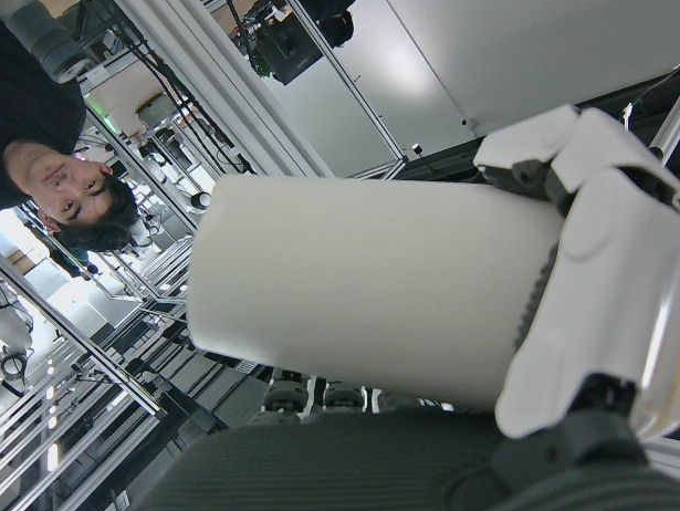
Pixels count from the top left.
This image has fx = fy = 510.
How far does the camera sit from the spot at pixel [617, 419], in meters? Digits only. 0.082
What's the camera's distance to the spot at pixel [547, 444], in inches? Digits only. 3.4
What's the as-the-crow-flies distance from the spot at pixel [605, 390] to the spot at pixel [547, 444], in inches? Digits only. 0.6
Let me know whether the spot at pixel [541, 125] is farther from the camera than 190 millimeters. No
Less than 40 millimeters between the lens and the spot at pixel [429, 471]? No
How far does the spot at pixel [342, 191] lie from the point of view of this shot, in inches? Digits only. 5.5
